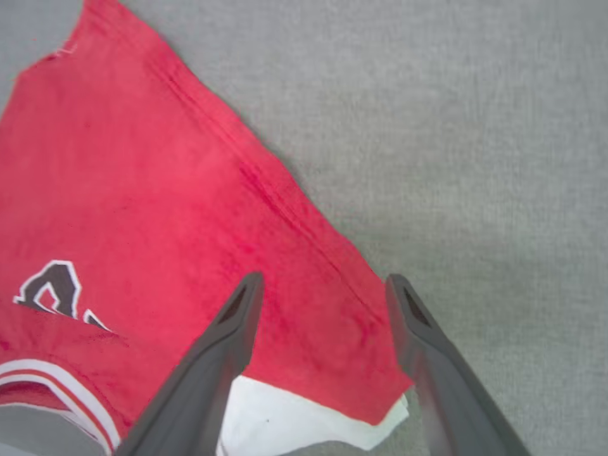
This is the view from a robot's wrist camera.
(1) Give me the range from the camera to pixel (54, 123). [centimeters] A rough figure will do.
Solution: 23 centimeters
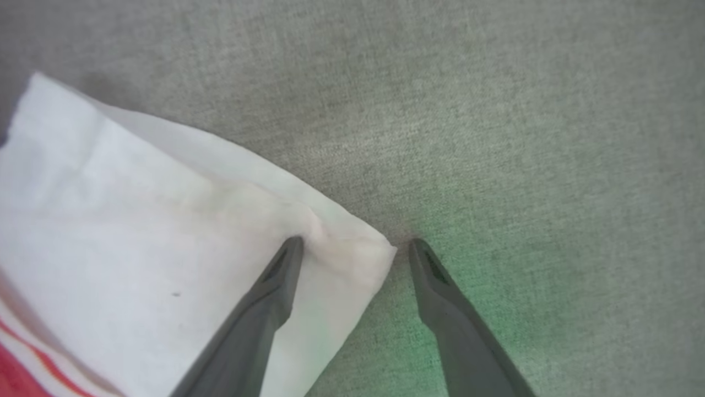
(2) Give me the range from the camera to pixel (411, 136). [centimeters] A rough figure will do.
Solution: 10 centimeters
